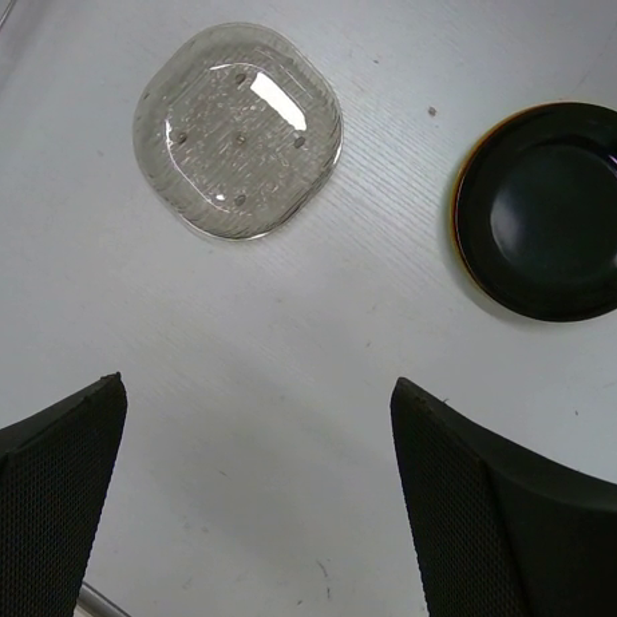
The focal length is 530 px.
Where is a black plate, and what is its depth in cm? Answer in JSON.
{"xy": [568, 197], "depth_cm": 36.8}
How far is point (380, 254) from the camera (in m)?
0.402
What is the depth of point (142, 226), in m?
0.415
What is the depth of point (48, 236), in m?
0.422
